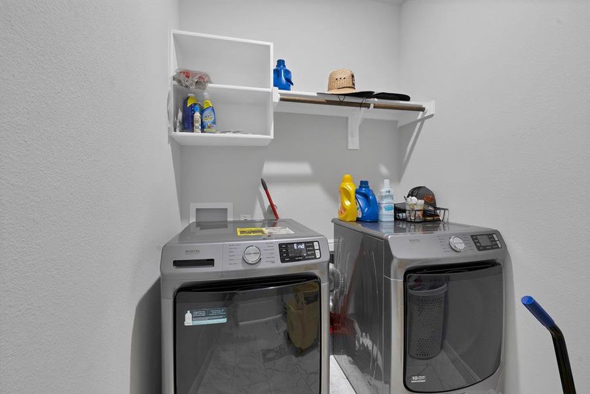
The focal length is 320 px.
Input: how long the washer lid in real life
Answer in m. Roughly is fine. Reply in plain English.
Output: 0.7 meters or so.
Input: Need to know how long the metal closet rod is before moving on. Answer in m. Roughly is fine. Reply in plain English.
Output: close to 0.8 meters
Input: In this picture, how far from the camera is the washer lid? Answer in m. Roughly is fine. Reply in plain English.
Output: Somewhere near 1.4 meters.
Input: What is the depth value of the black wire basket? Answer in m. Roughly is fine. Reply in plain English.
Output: It's about 1.7 meters away.
